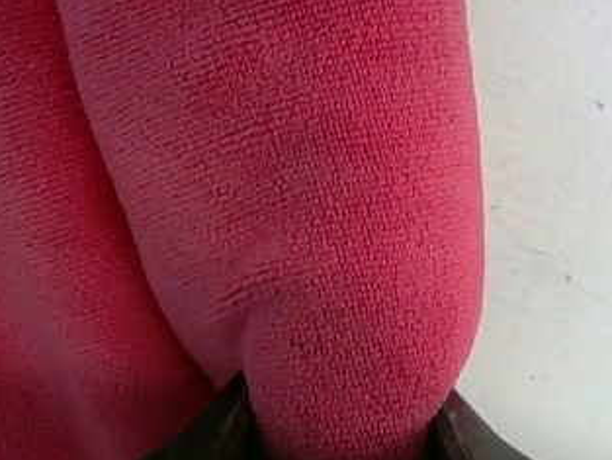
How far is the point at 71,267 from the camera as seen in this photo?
0.151 metres

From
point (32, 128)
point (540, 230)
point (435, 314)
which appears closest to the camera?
point (435, 314)

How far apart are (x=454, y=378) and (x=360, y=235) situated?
3.0 cm

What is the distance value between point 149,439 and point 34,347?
0.096ft

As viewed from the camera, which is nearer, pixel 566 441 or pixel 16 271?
pixel 16 271

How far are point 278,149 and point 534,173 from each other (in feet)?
0.343

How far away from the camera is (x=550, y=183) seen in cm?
20.9

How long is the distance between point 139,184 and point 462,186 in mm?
56

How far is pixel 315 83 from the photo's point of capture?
125 mm

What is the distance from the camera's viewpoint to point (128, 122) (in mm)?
136

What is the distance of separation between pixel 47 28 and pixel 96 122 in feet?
0.073

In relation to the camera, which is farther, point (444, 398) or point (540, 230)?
point (540, 230)

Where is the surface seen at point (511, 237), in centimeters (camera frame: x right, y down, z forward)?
(5.5, 0.2, 20.5)

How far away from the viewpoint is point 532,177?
20.6cm

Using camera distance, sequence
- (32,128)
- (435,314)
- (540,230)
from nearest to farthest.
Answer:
(435,314)
(32,128)
(540,230)

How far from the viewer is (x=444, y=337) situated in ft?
0.410

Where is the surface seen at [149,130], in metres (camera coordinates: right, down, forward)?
(-0.026, -0.017, 0.134)

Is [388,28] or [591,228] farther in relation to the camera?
[591,228]

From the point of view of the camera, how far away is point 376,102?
0.125 metres

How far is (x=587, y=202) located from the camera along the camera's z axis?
213 mm

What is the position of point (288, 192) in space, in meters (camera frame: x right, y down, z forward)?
(-0.003, -0.006, 0.125)

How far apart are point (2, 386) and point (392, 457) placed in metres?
0.081

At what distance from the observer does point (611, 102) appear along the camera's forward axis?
0.214m
